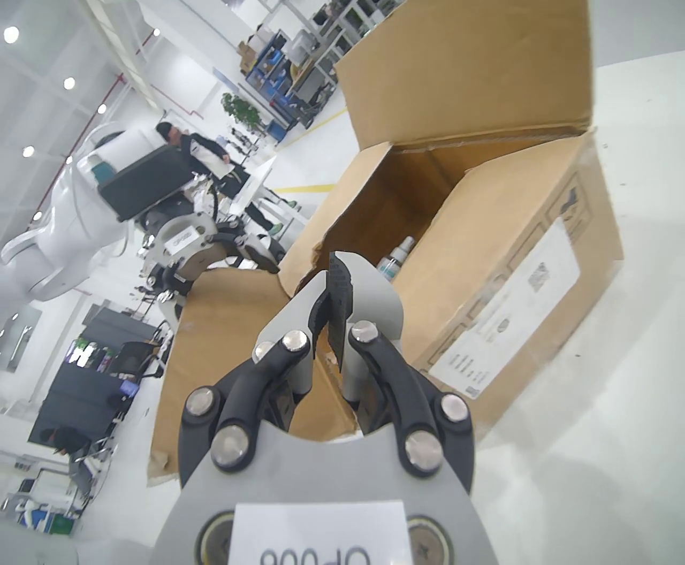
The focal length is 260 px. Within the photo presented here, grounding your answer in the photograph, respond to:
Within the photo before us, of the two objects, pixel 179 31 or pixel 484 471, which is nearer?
pixel 484 471

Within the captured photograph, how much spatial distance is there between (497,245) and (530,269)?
0.031 metres

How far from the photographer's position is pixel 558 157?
0.153 metres

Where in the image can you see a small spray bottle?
[397, 255]

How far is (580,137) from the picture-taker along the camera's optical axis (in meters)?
0.147

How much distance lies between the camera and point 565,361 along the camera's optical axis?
21.5cm

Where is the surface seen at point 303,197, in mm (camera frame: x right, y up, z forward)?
(-339, 906, 3032)

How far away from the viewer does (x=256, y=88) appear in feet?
15.683

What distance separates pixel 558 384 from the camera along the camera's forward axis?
212mm

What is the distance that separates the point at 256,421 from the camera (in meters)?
0.060

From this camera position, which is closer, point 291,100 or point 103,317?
point 103,317

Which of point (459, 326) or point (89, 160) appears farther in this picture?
point (89, 160)

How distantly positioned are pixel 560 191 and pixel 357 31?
532.6cm

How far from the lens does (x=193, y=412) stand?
6.2 centimetres

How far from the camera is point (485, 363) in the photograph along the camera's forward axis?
18.0 cm

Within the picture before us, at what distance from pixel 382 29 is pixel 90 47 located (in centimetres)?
736.9

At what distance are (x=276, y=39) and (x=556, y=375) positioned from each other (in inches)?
237.94

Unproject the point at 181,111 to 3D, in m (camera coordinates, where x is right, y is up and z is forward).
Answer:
(-3.646, 3.970, 6.018)
